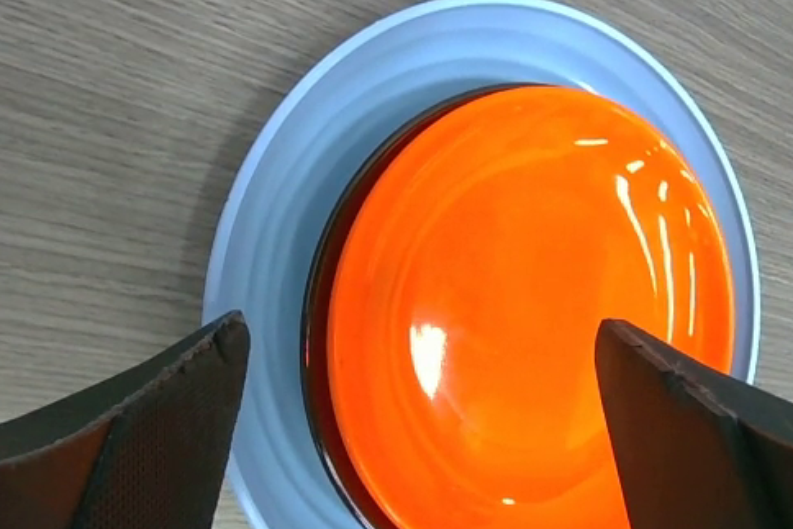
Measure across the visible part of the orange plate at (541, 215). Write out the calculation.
True span ≈ 14.5 cm
Edges: (401, 528), (644, 122)
Span in the image = sqrt((644 - 401)^2 + (528 - 122)^2) = 473 px
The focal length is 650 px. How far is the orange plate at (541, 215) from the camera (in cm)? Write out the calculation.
Depth = focal length * true span / span in the image = 650 * 14.5 / 473 = 19.9 cm
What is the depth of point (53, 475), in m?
0.07
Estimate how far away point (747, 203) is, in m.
0.28
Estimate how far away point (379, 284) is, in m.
0.17
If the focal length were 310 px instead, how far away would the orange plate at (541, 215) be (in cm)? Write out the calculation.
Depth = focal length * true span / span in the image = 310 * 14.5 / 473 = 9.5 cm
